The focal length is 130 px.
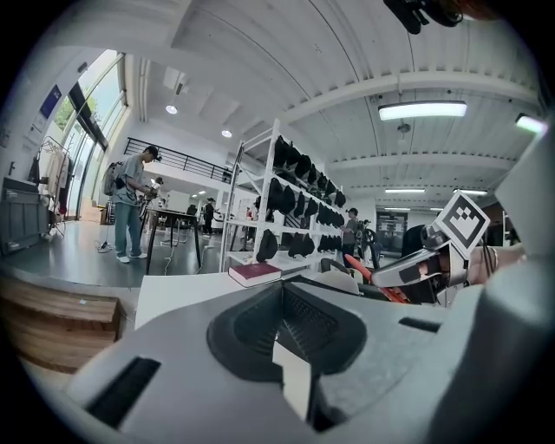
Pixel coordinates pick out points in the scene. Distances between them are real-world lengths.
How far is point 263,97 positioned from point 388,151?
2.782 m

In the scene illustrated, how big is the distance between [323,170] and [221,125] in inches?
207.14

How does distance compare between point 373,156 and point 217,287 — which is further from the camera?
point 373,156

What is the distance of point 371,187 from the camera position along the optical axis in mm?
4225

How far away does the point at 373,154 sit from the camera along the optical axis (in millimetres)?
2504

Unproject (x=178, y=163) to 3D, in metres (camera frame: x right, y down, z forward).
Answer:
(-4.475, -2.465, 4.702)

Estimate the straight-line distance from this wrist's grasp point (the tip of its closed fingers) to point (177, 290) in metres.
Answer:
0.470

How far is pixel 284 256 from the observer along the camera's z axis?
1578 mm

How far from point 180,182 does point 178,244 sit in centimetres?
412.8

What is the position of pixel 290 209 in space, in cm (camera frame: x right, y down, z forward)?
(9.6, -8.3, 113.8)

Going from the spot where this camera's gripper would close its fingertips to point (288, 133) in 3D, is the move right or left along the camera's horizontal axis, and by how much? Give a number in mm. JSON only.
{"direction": "right", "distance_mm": 154}

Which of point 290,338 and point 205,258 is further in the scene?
point 205,258

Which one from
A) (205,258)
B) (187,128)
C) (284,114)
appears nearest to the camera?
(284,114)

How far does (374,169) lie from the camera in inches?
121.72

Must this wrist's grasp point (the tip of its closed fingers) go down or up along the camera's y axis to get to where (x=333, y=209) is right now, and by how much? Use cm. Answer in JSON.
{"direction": "up", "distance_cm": 21.3}

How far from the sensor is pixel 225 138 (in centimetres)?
567.7

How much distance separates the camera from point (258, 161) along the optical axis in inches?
65.06

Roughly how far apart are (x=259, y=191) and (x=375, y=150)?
294.2 centimetres

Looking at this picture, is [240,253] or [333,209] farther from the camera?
[333,209]

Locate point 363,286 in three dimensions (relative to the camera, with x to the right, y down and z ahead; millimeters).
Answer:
(506, 406, 650)

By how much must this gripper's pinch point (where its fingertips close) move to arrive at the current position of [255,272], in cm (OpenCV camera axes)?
(-11.4, 18.9, 44.7)

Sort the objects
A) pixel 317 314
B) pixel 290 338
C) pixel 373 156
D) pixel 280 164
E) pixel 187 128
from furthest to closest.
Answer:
pixel 187 128
pixel 373 156
pixel 280 164
pixel 290 338
pixel 317 314

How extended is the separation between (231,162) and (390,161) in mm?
6867

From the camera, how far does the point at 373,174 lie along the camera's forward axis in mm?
3402

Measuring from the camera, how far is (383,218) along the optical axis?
5.124m

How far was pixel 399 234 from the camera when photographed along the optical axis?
4.707 meters

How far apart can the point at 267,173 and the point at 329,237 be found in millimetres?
1482
